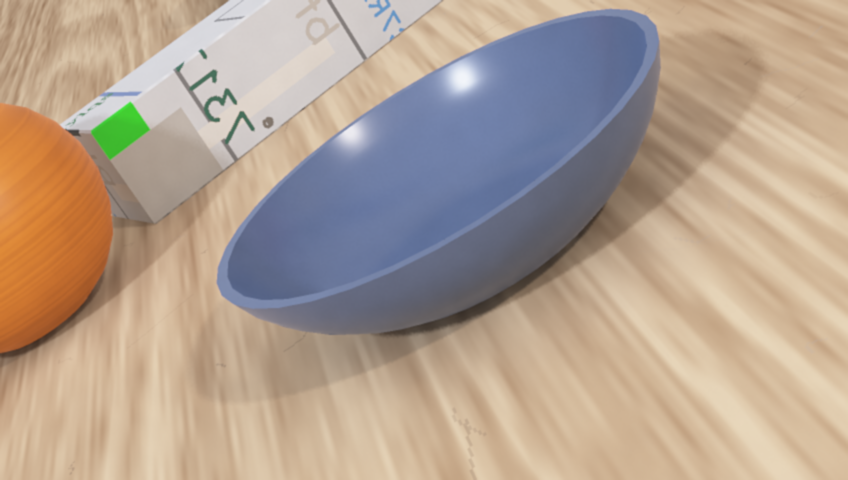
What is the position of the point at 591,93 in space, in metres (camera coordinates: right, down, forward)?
(0.042, -0.036, 0.408)

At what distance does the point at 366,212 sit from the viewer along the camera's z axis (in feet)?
1.40

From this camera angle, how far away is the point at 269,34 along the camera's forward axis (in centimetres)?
58.6

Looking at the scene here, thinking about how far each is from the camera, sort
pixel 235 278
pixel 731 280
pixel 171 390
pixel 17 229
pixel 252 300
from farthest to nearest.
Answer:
pixel 17 229, pixel 171 390, pixel 235 278, pixel 252 300, pixel 731 280

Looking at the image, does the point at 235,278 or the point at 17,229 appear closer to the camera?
the point at 235,278

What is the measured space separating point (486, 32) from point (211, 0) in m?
0.37

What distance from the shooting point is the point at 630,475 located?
0.28m

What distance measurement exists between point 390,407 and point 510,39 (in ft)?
0.39

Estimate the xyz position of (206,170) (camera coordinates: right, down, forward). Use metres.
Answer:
(-0.077, -0.024, 0.578)

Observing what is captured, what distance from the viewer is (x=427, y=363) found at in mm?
359

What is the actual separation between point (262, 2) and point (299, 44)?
0.79 inches

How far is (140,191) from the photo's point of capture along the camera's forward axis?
0.57 metres

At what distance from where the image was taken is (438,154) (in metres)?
0.43

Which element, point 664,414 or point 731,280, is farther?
point 731,280

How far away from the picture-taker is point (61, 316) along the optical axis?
516mm

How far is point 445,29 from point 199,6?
34.1 centimetres

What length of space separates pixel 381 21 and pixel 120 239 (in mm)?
125

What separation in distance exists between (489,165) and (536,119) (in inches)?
0.67

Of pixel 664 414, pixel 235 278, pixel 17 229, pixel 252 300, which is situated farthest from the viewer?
pixel 17 229

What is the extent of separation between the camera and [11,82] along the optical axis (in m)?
1.03

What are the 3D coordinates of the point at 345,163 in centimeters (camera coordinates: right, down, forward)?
(-2.1, -2.0, 43.4)

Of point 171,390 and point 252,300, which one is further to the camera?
point 171,390

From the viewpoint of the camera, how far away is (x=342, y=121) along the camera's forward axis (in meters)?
0.56
